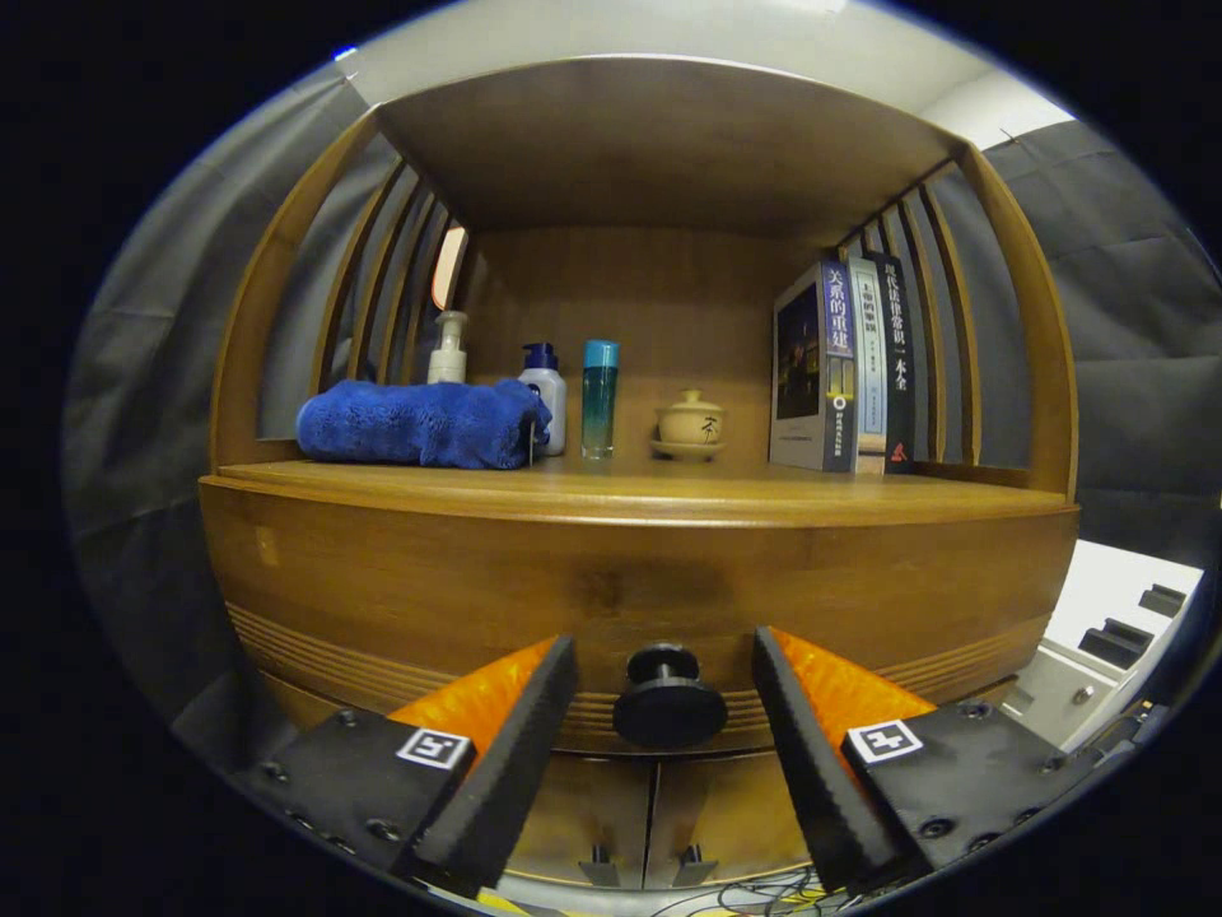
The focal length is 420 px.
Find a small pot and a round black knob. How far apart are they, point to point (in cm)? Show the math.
Small pot: pixel (694, 418), depth ≈ 45.0 cm
Round black knob: pixel (671, 708), depth ≈ 12.3 cm
Offset across the image ≈ 16.7 cm
Depth offset = 45.0 − 12.3 = 32.7 cm
Total distance = √(offset across the image² + depth offset²) = √(16.7² + 32.7²) = 36.7 cm
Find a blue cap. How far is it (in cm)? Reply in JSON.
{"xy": [597, 348], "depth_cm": 44.0}
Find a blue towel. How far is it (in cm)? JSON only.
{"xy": [444, 424], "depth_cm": 22.9}
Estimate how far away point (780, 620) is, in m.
0.17
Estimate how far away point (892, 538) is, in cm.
17.0
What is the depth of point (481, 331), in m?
0.51
